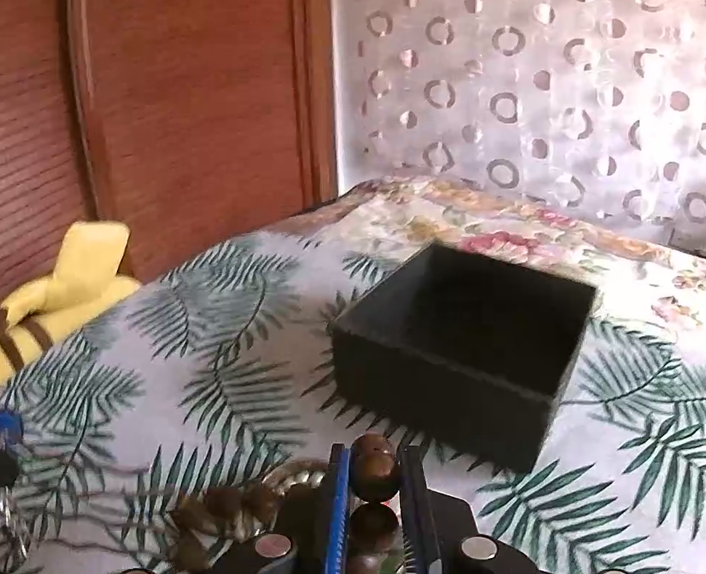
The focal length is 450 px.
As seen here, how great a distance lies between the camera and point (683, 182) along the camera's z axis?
59.84 inches

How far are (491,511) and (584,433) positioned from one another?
3.23 inches

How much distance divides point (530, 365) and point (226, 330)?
229 mm

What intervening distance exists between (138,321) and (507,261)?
31.0 cm

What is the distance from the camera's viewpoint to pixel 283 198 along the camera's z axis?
1.351 meters

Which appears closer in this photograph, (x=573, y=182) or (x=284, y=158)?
(x=284, y=158)

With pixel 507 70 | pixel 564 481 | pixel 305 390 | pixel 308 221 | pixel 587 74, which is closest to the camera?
pixel 564 481

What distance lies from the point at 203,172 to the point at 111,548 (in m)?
1.006

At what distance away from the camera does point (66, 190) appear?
0.773 m

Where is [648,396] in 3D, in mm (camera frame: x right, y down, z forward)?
(199, 68, 247)

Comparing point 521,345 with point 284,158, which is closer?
point 521,345

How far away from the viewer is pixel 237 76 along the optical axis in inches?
41.84

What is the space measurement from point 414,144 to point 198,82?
1.403 m

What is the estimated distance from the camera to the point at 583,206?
1844mm

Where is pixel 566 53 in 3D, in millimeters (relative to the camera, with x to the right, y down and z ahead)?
(885, -1042, 1586)

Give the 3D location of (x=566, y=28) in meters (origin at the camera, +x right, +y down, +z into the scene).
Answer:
(0.877, -1.150, 1.533)

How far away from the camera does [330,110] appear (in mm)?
2227

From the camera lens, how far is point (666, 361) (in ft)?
0.902

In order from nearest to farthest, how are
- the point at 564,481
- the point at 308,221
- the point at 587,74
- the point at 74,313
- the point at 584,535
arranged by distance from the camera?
1. the point at 584,535
2. the point at 564,481
3. the point at 74,313
4. the point at 308,221
5. the point at 587,74

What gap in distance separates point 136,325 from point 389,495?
32.9 cm

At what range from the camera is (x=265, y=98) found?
3.841 ft

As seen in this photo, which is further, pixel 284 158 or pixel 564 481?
pixel 284 158

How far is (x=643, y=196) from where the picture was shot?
1.659 metres
